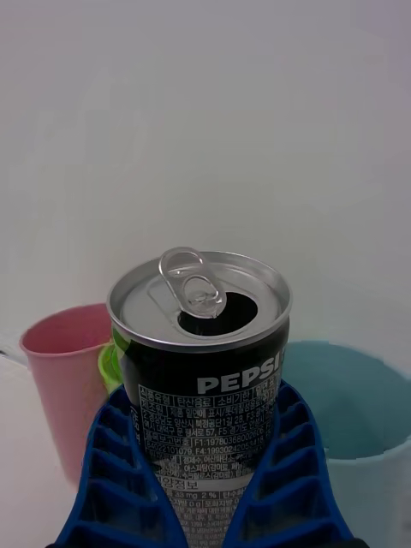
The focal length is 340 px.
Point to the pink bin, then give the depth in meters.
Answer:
(63, 385), 0.415 meters

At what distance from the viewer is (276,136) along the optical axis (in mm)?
341

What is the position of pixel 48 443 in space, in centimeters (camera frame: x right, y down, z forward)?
(-26.1, 28.5, 56.7)

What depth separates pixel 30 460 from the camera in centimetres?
53.5

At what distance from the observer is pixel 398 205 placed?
299mm

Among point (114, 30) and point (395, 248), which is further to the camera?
point (114, 30)

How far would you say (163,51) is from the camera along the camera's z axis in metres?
0.38

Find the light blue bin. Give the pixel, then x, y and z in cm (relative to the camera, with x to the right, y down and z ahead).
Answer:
[364,427], at (16.6, 15.4, 34.0)

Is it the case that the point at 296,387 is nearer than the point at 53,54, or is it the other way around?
the point at 296,387

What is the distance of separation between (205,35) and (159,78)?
0.07m

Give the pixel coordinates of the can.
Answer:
[202, 367]

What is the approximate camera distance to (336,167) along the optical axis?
12.53 inches

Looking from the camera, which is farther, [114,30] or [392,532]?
[114,30]

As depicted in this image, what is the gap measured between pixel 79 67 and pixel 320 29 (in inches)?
12.55

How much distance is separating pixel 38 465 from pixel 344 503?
0.48 meters

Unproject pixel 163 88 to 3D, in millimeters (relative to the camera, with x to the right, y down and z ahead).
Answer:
(-46, -221, 392)

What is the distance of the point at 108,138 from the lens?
0.46 metres

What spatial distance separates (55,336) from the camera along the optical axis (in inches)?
19.93

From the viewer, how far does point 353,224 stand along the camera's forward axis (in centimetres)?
32.5

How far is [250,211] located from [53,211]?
37.2cm
